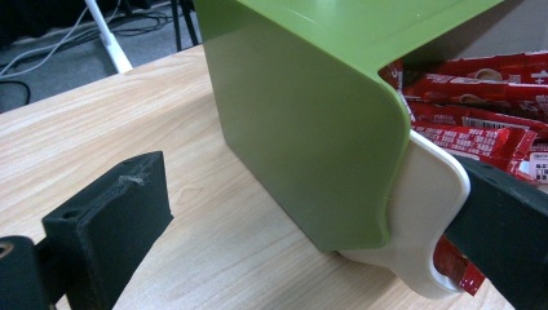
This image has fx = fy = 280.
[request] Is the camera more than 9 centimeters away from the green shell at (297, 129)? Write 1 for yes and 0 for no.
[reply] 1
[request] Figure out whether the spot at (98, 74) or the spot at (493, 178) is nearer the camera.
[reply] The spot at (493, 178)
